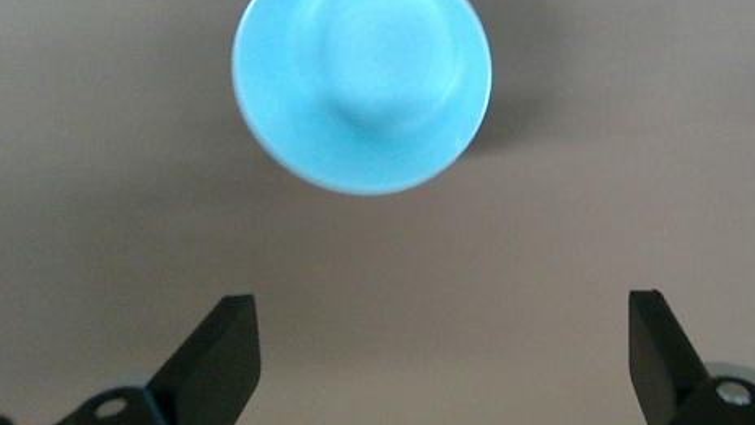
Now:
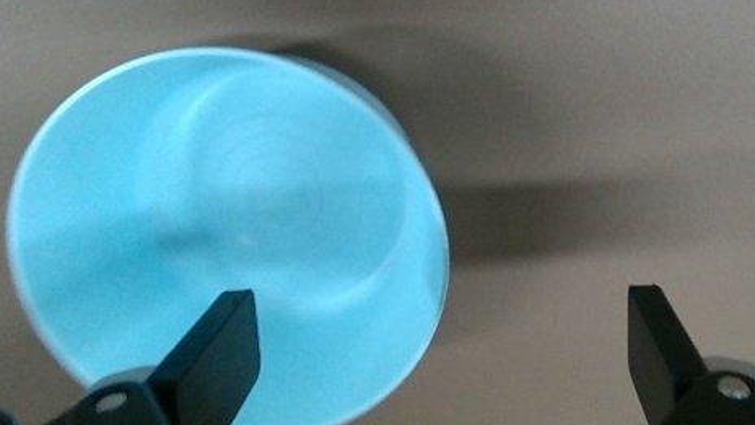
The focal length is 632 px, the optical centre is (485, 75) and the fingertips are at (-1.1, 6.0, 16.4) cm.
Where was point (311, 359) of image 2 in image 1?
[401, 154]
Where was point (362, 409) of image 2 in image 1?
[427, 175]
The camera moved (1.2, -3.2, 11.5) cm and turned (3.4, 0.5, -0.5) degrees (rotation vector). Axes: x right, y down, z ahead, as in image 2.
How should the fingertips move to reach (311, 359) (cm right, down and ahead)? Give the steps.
Same point in image 1: (401, 154)
Lens distortion: small
Corrected for the turn = (401, 154) rotated by (-3.4, -0.5, 0.5) degrees = (394, 192)
Shift in y = 192 - 359 = -167 px
Pixels from centre = 192 - 75 = 117 px
Depth = (focal length × move down - pixels from centre × move ahead) / shift = (632 × (-3.2) - 117 × 11.5) / (-167) = (-2022.4 - 1345.5) / (-167) = -3367.9 / (-167) = 20.2 cm
Right of the camera = (x - centre x) × depth / focal length = (311 - 485) × 20.2 / 632 = -5.6 cm
Down from the camera = (y - centre y) × depth / focal length = (359 - 75) × 20.2 / 632 = 9.1 cm
From the fingertips = (right, down, depth) - fingertips = (-5.6, 9.1, 20.2) - (-1.1, 6.0, 16.4) = (-4.5, 3.1, 3.8) cm
If I closed now, would that point be between the fingertips? no
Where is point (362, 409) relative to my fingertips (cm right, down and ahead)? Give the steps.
Same point in image 1: (427, 175)
Lens distortion: small
Corrected for the turn = (427, 175) rotated by (-3.4, -0.5, 0.5) degrees = (420, 213)
Shift in y = 213 - 409 = -196 px
Pixels from centre = 213 - 75 = 138 px
Depth = (focal length × move down - pixels from centre × move ahead) / shift = (632 × (-3.2) - 138 × 11.5) / (-196) = (-2022.4 - 1587) / (-196) = -3609.4 / (-196) = 18.4 cm
Right of the camera = (x - centre x) × depth / focal length = (362 - 485) × 18.4 / 632 = -3.6 cm
Down from the camera = (y - centre y) × depth / focal length = (409 - 75) × 18.4 / 632 = 9.7 cm
From the fingertips = (right, down, depth) - fingertips = (-3.6, 9.7, 18.4) - (-1.1, 6.0, 16.4) = (-2.5, 3.7, 2.0) cm
If I closed now, would that point be between the fingertips? no
